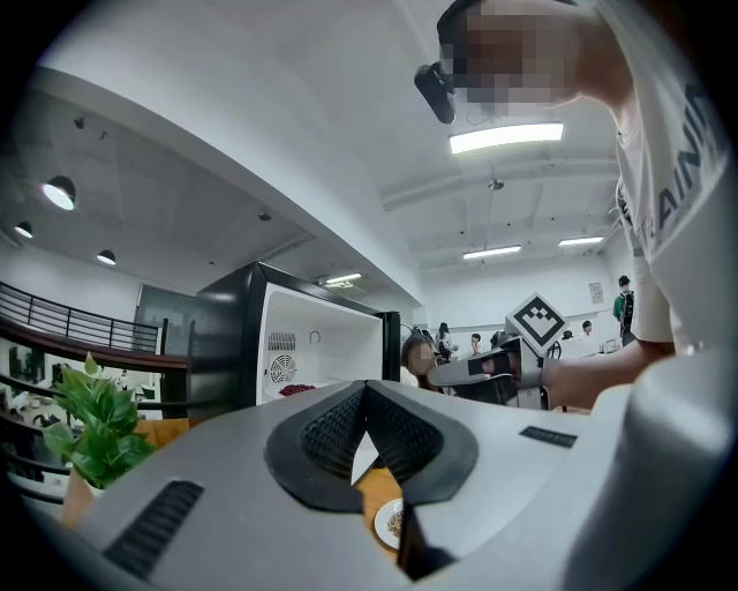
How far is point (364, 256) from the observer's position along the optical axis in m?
2.165

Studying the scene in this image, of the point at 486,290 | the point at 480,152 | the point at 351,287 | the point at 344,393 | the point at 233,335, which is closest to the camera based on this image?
the point at 344,393

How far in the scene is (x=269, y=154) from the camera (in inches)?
39.95

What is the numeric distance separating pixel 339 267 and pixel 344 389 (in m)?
4.700

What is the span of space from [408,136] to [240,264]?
14.813ft

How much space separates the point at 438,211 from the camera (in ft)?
9.750

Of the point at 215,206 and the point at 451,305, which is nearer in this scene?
the point at 215,206

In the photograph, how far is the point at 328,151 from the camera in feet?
5.440

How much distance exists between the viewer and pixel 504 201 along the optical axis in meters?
2.443

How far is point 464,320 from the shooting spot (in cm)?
430.4

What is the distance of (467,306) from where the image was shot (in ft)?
14.219

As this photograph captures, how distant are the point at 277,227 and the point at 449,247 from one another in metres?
3.809

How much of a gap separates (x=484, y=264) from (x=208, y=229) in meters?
6.464

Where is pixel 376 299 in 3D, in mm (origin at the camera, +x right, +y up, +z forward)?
(359, -109, 5263)

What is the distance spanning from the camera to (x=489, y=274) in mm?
4202

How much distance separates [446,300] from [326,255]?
3427 mm

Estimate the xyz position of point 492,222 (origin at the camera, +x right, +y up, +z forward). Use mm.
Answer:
(2680, 1543, 3001)

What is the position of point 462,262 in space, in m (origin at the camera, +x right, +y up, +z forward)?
(2.727, 0.927, 4.418)

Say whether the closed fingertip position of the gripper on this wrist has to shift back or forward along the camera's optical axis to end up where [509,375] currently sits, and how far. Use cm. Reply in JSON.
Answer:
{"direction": "forward", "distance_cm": 5.1}

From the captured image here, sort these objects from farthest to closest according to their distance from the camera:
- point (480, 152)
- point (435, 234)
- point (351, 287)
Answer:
point (351, 287) > point (435, 234) > point (480, 152)

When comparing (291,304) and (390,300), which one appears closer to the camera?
(291,304)

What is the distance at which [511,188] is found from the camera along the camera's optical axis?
2161 mm

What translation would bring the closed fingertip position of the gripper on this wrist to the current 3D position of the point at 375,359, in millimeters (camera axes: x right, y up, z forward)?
(24, -134, 386)

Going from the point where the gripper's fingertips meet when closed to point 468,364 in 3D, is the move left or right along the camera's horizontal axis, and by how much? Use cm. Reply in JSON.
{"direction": "right", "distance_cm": 12.1}

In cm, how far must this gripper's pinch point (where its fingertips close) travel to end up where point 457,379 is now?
14.5

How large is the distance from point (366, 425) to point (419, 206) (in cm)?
340.1

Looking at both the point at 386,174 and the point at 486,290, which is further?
the point at 486,290
